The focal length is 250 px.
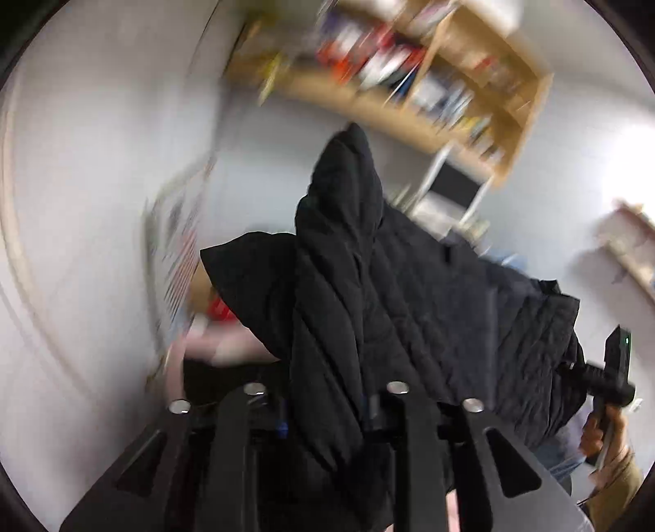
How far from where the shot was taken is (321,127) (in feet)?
3.19

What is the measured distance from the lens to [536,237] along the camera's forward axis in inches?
55.05

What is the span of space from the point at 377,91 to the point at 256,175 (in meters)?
0.63

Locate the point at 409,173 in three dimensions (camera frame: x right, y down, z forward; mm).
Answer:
(422, -527, 1163)

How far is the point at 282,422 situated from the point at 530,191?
7.419 feet

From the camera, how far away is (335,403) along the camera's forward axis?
84 mm

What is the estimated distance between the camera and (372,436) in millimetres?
68

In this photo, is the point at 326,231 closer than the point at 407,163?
Yes

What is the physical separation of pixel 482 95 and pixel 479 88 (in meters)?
0.04

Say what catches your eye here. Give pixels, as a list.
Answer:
- large black quilted jacket (369,294)

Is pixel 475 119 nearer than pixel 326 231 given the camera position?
No

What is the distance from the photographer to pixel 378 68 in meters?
0.63

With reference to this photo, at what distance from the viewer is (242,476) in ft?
0.14

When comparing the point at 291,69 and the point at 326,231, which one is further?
the point at 291,69

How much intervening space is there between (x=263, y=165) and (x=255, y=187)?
10.7 cm

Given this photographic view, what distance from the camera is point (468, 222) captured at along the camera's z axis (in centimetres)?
102.2

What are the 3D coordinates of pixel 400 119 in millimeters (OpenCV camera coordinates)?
(272, -580, 771)

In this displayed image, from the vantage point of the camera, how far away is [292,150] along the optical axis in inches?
39.75
